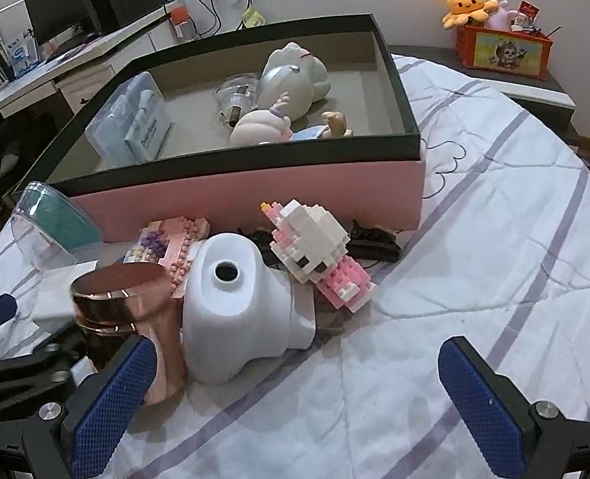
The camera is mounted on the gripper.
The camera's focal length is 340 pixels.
the point at <483, 275> camera range (mm): 145
straight-line distance the point at <563, 320> to the point at <188, 334> (mm): 167
farther item, the point at <188, 334> vs the point at <98, 219>: point at <98, 219>
the point at <40, 363> distance from viewpoint (mm): 103
the point at <563, 320> distance to camera (mm): 119
the point at <298, 417> depth (mm): 123
the point at <359, 216> range from camera (mm): 170
the point at <483, 275> ↔ the point at <40, 363> distance (mm): 204
